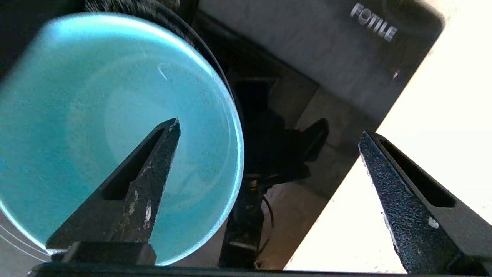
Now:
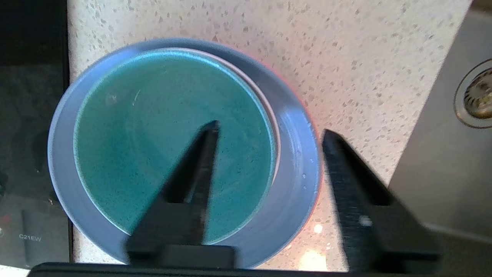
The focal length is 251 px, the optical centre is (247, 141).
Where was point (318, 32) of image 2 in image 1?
out of view
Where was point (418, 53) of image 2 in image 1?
out of view
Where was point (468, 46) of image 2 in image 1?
out of view
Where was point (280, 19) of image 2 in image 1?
out of view
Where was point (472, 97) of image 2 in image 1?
out of view
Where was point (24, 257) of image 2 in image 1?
out of view
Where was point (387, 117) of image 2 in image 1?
out of view
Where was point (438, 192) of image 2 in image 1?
out of view
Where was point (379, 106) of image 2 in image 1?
out of view
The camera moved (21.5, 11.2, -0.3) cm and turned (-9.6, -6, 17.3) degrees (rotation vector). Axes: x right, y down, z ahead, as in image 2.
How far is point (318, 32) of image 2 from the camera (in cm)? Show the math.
Match in image 1: out of view, so can't triangulate
Estimated depth ≈ 18.6 cm
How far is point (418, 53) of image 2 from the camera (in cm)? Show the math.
Match in image 1: out of view, so can't triangulate
Estimated depth ≈ 19.3 cm
